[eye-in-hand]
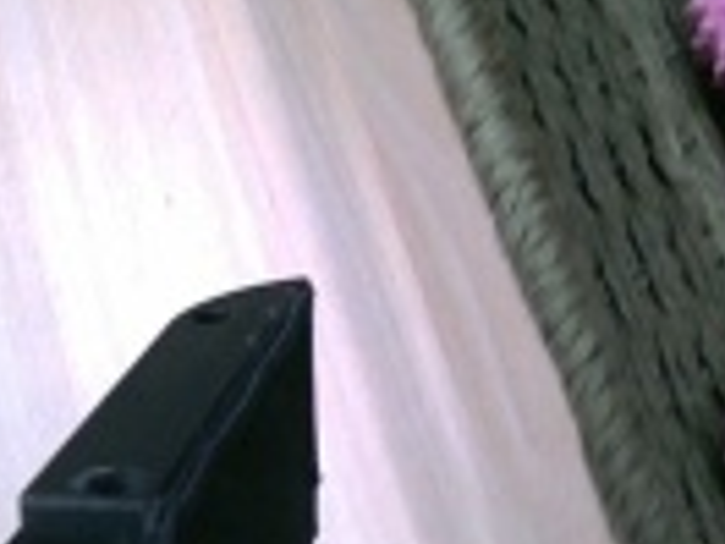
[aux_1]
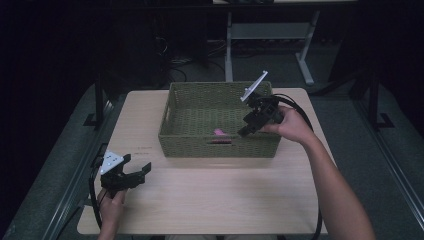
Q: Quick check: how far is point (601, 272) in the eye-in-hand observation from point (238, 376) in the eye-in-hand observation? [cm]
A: 17.5cm
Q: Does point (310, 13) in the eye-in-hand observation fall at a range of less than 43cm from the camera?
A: yes
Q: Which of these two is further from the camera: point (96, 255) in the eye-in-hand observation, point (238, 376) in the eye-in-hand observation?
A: point (96, 255) in the eye-in-hand observation
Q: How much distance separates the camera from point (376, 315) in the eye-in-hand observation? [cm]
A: 26.8cm
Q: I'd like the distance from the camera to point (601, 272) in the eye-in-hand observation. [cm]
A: 25.2cm
